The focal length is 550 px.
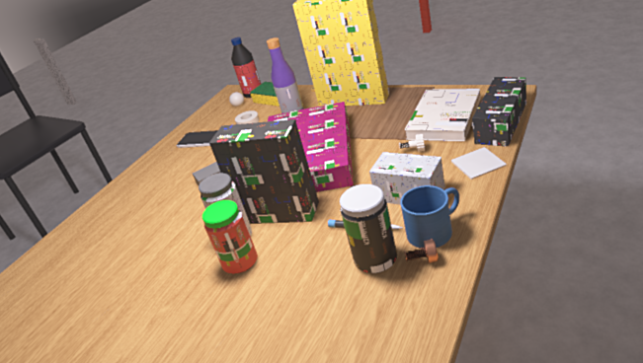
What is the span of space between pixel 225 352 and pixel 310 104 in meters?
0.836

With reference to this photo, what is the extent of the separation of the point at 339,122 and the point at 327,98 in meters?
0.214

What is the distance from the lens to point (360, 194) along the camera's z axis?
89.0 cm

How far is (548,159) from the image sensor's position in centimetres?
226.3

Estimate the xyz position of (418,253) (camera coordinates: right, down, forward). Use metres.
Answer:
(0.163, 0.120, 0.916)

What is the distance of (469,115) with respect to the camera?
4.040 feet

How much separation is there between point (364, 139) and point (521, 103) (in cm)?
36.8

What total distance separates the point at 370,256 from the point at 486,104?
0.492 meters

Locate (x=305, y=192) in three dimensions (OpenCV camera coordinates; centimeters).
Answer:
(-3.1, 2.2, 106.4)

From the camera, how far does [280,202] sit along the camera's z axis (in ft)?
3.539

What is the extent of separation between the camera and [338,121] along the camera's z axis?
1.288 m

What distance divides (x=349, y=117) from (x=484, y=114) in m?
0.382

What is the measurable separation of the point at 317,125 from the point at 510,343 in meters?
0.879

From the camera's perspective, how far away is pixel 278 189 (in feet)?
3.478

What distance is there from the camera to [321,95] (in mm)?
1476

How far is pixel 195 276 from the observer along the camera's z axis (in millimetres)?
1036

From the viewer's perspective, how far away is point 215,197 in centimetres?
101.4

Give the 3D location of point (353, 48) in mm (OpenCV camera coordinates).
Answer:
(80, -335, 1364)
